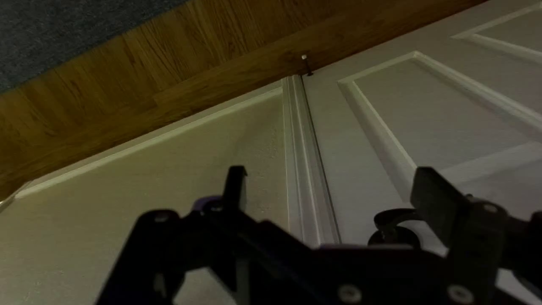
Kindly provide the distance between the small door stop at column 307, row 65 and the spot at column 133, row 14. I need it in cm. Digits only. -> 65.2
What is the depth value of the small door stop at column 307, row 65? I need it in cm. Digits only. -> 116.1
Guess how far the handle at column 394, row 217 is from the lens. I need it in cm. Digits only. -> 37.8
